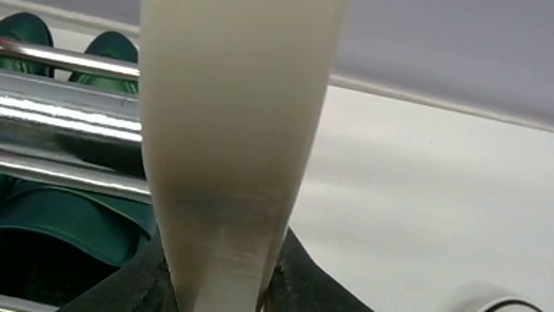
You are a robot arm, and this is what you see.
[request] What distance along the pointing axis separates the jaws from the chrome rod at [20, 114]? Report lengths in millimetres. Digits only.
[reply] 7
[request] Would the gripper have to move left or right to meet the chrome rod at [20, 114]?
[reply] left
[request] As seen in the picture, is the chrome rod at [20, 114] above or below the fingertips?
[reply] above
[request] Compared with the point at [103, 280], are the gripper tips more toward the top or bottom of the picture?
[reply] top
